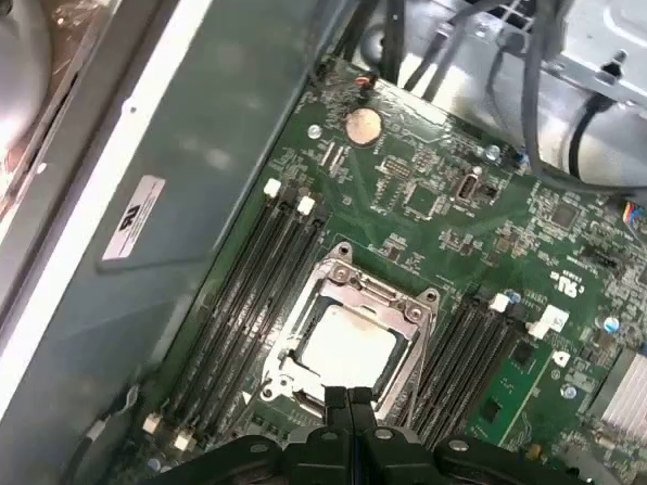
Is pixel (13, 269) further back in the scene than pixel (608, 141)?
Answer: No.
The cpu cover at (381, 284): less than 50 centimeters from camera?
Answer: Yes.
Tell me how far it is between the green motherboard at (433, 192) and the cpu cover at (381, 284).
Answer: Somewhere around 6.0 centimeters.
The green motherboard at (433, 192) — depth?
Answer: About 24.3 centimeters from the camera.
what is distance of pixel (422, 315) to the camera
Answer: 24.0 centimeters or so.
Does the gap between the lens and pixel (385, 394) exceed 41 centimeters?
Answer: No.
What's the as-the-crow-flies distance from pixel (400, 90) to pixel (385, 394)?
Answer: I get 17.2 centimeters.
